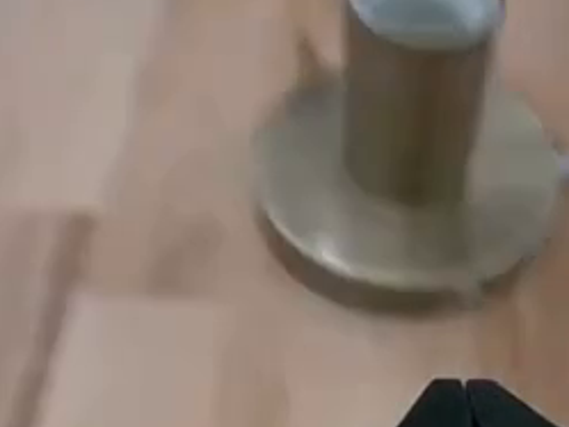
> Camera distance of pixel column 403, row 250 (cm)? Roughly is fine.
22 cm
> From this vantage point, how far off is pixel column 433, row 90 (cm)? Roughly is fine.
18 cm
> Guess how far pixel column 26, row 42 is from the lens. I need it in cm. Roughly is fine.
31 cm
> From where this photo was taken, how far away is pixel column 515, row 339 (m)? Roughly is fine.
0.21 m
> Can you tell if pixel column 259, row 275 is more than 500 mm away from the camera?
no
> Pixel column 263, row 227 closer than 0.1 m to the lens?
no
